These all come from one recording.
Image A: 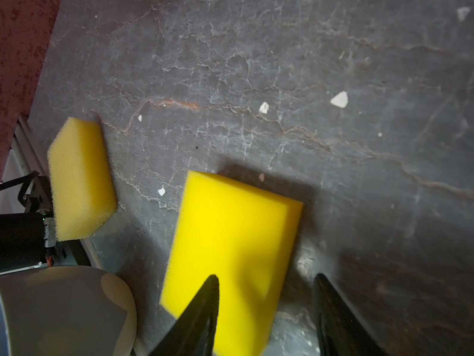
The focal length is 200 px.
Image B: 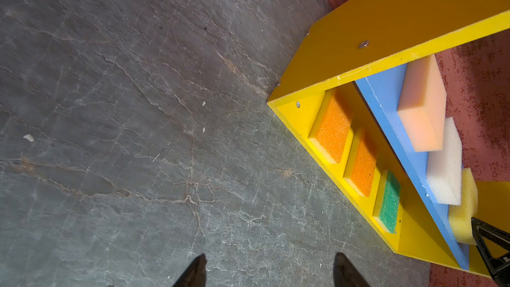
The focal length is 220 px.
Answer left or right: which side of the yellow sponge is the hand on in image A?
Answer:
right
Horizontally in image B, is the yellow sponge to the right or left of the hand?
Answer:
right
